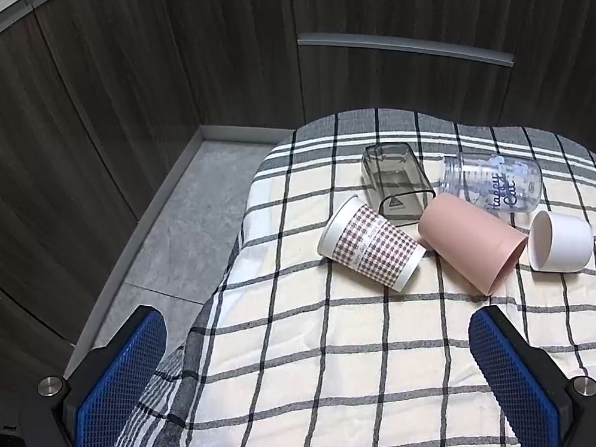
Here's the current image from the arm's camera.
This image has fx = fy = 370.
Question: Putting the paper cup at (359, 240) and the pink cup at (469, 237) in a lunchbox without changing their sideways order in the image, on which side does the pink cup at (469, 237) end up: right or left?
A) left B) right
Answer: B)

Question: For someone opposite the camera, to bring the pink cup at (469, 237) closer to the paper cup at (359, 240), should I say move it to your right or left?
A) left B) right
Answer: B)

